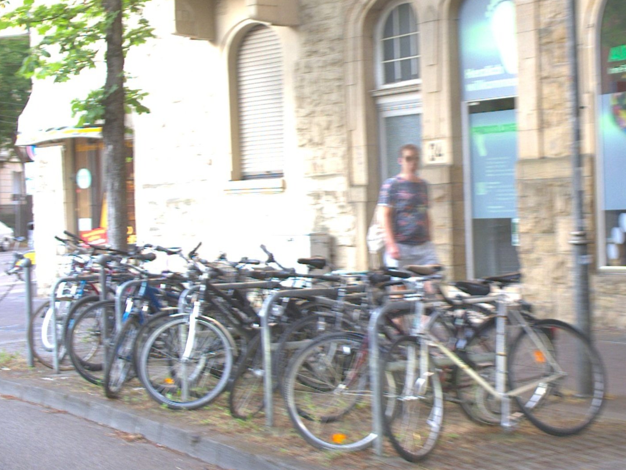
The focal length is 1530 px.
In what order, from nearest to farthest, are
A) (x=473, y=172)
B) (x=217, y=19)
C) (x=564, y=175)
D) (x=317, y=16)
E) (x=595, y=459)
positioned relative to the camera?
(x=595, y=459) → (x=564, y=175) → (x=473, y=172) → (x=317, y=16) → (x=217, y=19)

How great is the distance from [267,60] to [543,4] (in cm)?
549

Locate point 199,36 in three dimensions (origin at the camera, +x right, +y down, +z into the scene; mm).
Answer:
(-1504, -2610, 20296)

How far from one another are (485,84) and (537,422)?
27.6ft

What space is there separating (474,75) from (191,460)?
811cm

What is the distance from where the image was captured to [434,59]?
17.2m

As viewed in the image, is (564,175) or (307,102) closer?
(564,175)

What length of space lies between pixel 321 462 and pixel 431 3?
931cm

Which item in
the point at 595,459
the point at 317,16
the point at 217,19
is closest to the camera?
the point at 595,459

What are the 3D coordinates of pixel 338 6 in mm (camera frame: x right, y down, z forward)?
(316, -2766, 18699)

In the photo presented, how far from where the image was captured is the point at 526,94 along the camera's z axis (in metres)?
16.3

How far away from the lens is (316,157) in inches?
753

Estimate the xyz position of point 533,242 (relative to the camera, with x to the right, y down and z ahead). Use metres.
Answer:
(2.28, 0.08, 15.81)

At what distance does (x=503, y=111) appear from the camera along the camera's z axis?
676 inches

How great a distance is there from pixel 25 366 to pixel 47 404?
172cm

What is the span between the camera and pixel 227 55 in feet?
67.5

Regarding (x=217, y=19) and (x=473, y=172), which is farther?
(x=217, y=19)

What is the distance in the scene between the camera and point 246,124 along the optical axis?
67.2ft

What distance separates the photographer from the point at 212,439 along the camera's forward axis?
981 centimetres

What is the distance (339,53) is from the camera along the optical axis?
737 inches

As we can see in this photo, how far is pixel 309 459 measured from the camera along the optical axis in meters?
8.88

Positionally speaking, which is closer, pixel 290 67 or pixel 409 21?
pixel 409 21

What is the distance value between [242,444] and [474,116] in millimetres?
8085
